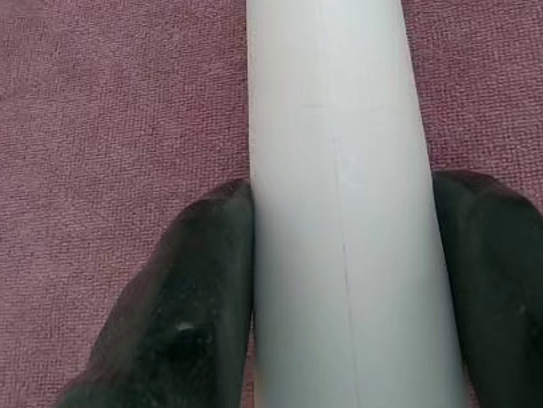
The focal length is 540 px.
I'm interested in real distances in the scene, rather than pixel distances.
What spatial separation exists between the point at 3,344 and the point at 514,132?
5.10 inches

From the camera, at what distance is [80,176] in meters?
0.140

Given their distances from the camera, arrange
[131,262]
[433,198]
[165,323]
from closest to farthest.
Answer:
[165,323] → [433,198] → [131,262]

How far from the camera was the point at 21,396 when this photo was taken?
13.6 cm

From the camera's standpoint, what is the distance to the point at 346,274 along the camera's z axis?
0.081 meters

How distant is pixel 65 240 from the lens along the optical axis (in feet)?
0.453

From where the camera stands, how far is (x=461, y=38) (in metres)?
0.114

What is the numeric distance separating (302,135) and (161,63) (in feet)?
0.210

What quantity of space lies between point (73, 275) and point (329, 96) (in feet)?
0.269

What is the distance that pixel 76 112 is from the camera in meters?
0.143

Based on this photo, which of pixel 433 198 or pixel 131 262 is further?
pixel 131 262

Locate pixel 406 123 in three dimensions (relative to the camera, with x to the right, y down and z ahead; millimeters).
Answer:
(23, -14, 91)

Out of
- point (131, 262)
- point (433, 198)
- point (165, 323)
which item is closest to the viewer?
point (165, 323)

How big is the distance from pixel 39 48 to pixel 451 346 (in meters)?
0.133

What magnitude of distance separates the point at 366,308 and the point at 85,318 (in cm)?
8.0

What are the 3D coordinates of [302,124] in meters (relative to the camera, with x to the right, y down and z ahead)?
(0.005, -0.013, 0.090)

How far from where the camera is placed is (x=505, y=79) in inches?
4.33

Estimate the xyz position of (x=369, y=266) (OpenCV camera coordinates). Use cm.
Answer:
(1.5, 0.9, 8.1)

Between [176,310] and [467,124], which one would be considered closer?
[176,310]

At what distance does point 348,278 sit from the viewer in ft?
0.264

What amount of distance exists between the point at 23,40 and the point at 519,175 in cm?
13.6

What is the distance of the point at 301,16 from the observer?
3.79 inches

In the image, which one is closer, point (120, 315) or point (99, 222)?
point (120, 315)
